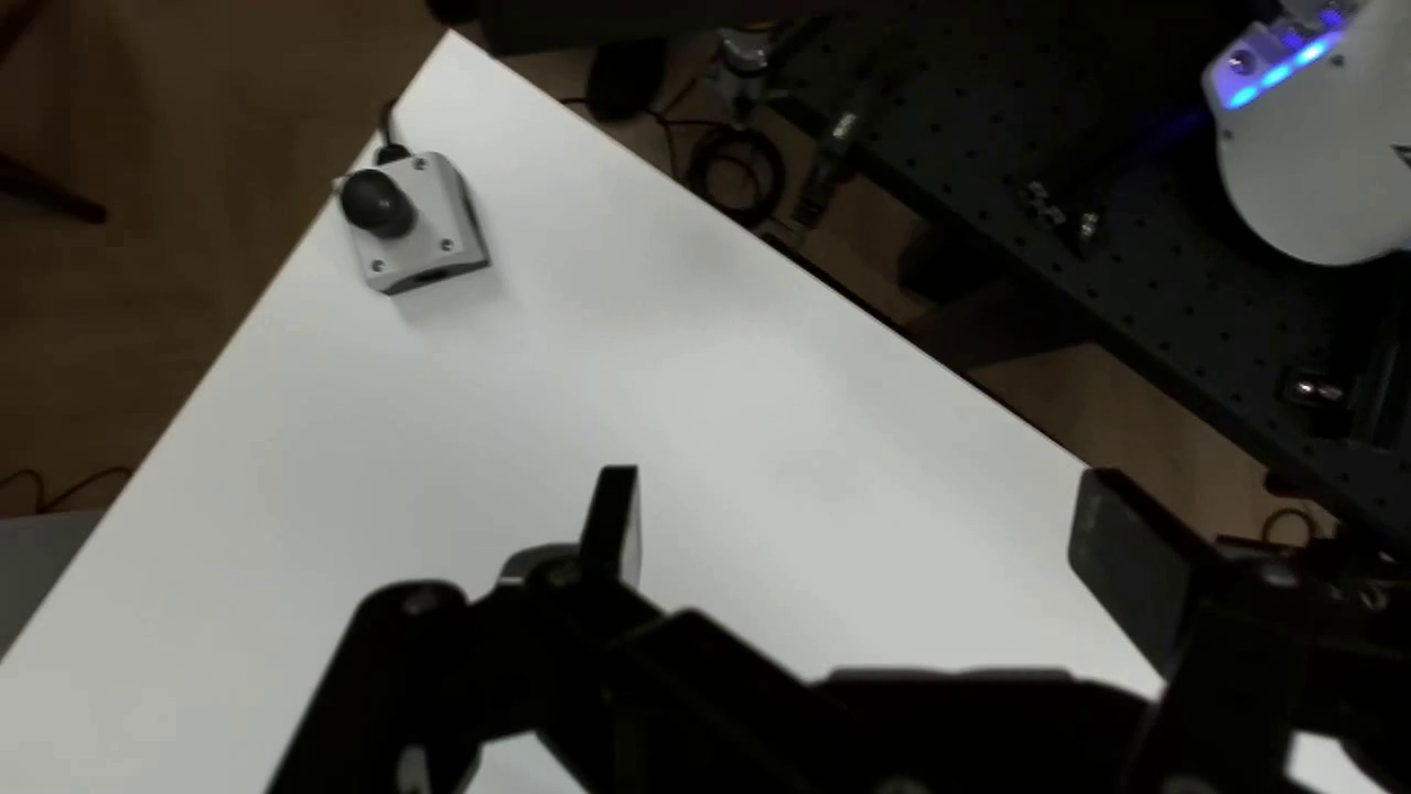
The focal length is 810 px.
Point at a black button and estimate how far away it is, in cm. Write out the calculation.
Pixel: (407, 222)
Opposite edges: (366, 231), (390, 178)
Size in pixels = √((390 − 366)² + (231 − 178)²) = 58 px
Physical size ≈ 3.7 cm
Depth = focal length × physical size ÷ size in pixels = 810 × 3.7 ÷ 58 = 51.7 cm
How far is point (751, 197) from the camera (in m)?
1.36
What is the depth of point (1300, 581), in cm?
11.4
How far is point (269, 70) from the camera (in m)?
1.37
